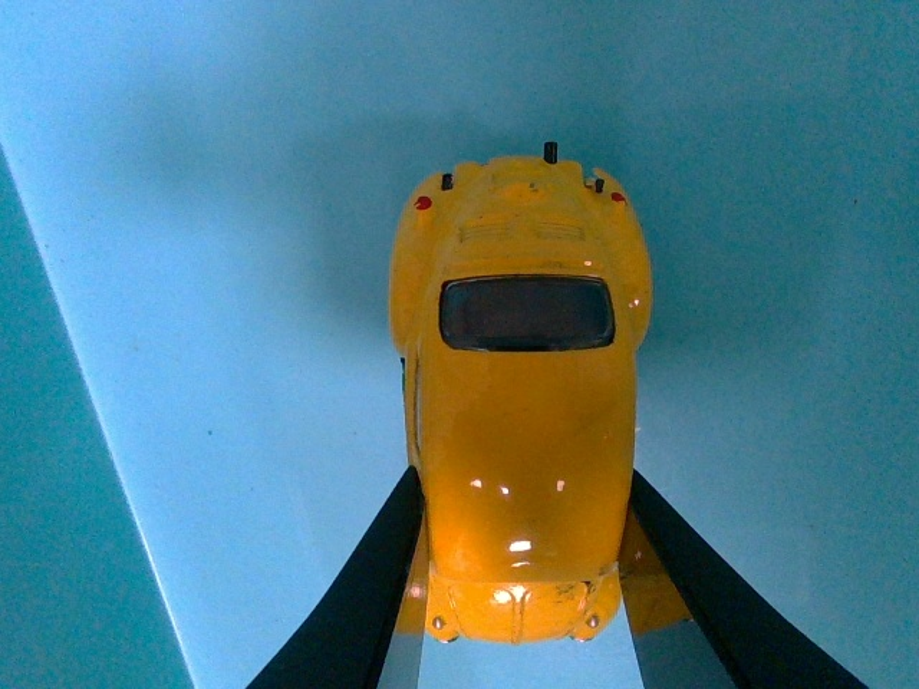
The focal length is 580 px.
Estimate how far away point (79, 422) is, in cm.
13.6
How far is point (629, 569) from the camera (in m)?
0.086
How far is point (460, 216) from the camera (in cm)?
9.7
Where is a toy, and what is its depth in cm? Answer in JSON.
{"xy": [521, 273], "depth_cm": 8.7}
